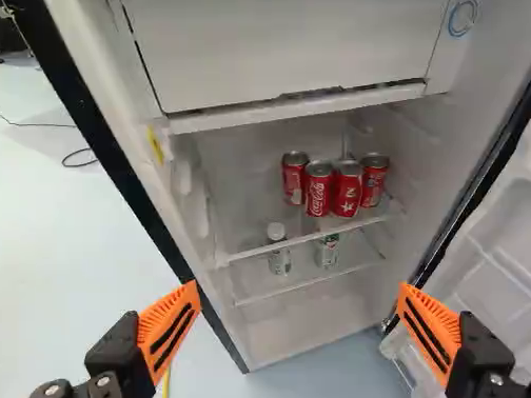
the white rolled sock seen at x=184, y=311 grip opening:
not found
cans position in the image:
x=346, y=188
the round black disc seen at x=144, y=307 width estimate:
no round black disc visible
